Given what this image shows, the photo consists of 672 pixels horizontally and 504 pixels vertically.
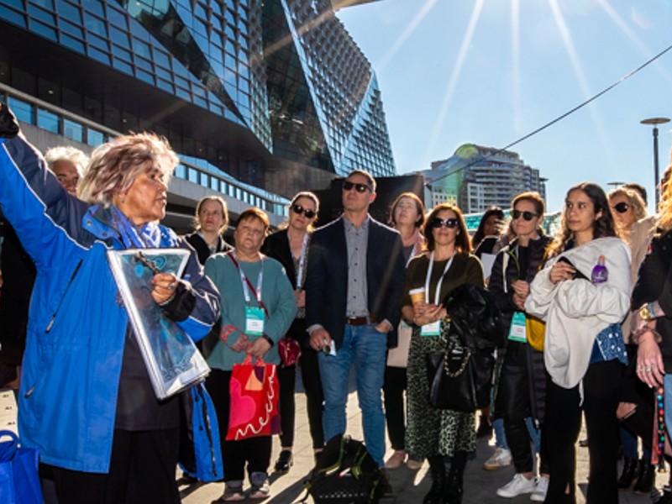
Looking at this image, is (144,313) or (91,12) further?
(91,12)

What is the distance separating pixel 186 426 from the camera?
286 centimetres

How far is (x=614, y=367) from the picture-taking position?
3773mm

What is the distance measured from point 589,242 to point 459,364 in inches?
44.9

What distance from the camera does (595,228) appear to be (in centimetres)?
402

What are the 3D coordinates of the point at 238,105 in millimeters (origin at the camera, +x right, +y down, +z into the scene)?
(-5935, -8898, 41682)

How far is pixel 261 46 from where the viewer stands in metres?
48.7

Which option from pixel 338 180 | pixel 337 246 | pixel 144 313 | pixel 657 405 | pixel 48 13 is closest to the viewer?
pixel 144 313

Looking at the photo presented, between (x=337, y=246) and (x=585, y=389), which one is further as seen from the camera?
(x=337, y=246)

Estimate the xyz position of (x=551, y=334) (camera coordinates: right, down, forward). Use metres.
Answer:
(1.23, 0.47, 3.86)

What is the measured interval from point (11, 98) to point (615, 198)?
1938 centimetres

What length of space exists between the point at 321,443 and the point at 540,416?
195 centimetres

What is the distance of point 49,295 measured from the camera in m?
2.52

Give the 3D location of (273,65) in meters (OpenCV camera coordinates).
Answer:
(-4.75, -14.20, 52.09)

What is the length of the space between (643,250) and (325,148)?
58.4m

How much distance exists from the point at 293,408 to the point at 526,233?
2.35 meters

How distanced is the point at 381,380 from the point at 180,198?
1207 inches

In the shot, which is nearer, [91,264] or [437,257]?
[91,264]

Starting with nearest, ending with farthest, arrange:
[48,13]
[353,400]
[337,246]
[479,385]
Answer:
[479,385]
[337,246]
[353,400]
[48,13]

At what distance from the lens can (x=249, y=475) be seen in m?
4.78

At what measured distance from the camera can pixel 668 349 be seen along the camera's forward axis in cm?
299

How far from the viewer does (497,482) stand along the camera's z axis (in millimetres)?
4912

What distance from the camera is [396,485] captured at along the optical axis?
489 cm
